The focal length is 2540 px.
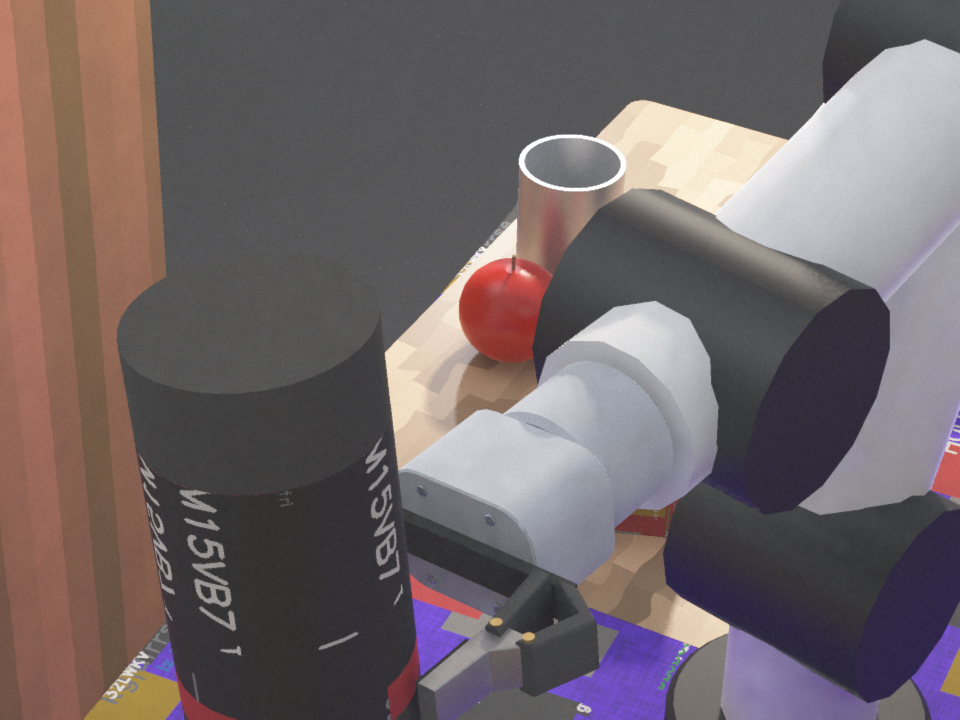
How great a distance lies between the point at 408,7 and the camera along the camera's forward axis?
3.564 meters

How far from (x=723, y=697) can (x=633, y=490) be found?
1.059ft

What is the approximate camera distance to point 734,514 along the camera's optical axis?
1.221 meters

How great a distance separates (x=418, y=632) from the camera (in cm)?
140.5

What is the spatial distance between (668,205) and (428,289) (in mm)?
1917

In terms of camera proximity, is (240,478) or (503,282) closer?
(240,478)

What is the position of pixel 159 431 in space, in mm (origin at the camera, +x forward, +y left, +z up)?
(829, 105, -23)

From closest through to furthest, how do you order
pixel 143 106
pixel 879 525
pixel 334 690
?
pixel 334 690 < pixel 879 525 < pixel 143 106

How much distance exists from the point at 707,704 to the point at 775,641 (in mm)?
100

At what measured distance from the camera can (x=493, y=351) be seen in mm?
1586

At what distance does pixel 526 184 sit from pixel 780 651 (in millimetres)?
466

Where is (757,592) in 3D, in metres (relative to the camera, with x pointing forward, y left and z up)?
(1.215, -0.133, -0.111)

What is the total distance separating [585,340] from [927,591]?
0.281m

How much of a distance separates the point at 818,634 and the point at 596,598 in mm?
251

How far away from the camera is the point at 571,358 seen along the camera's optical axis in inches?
41.22

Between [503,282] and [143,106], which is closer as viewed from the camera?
[503,282]

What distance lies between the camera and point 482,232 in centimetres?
310.3

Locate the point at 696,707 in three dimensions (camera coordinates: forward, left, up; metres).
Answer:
(1.311, -0.112, -0.180)

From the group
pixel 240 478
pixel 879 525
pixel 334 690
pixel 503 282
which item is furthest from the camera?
pixel 503 282

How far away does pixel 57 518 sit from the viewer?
2.035m

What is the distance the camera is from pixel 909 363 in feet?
3.855

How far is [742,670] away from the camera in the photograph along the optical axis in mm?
1270

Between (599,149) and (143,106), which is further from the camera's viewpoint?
(143,106)
